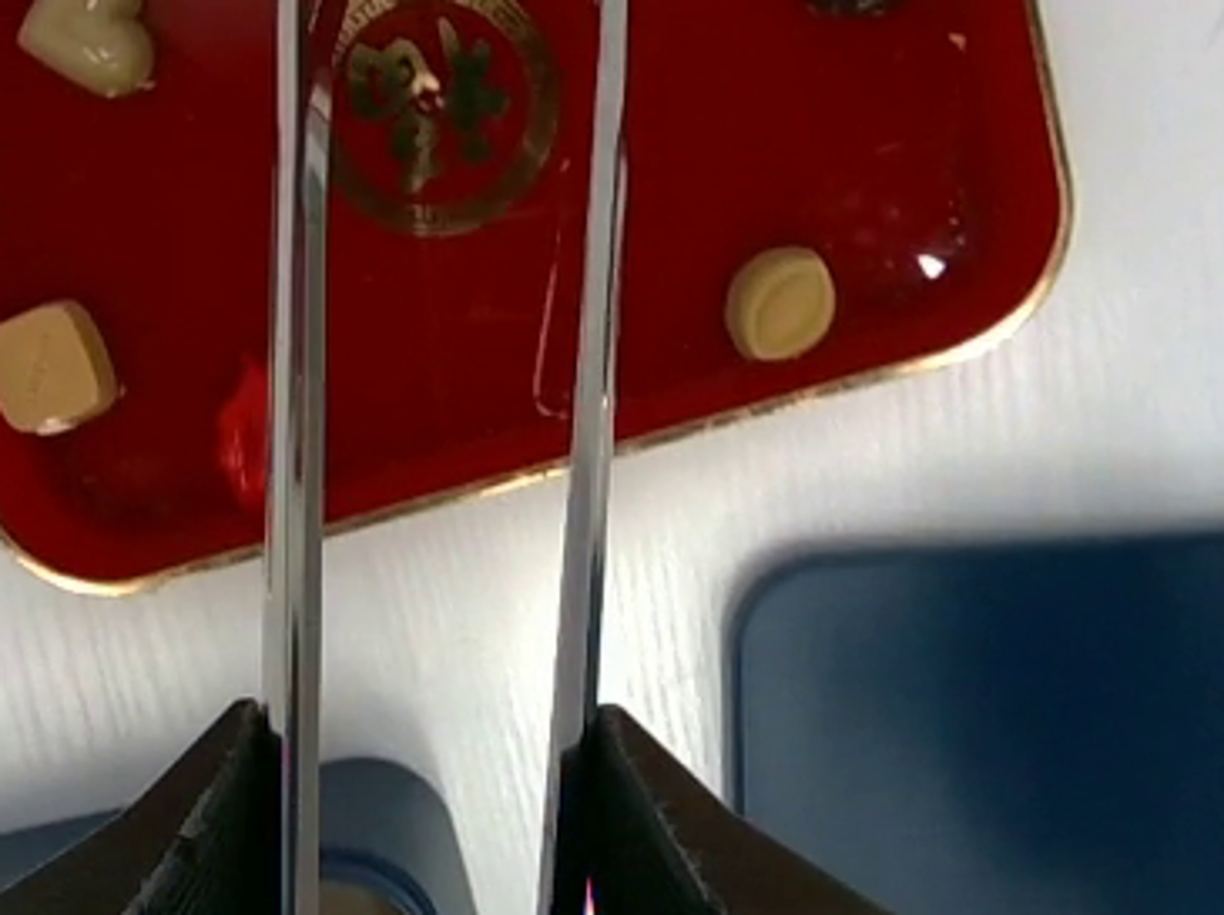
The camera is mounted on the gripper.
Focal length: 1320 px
the tan round located at <783, 306> grip opening: 2.1 cm.
the tan cube located at <45, 360> depth (from camera): 28.8 cm.
viewer distance to the red tray: 28.0 cm.
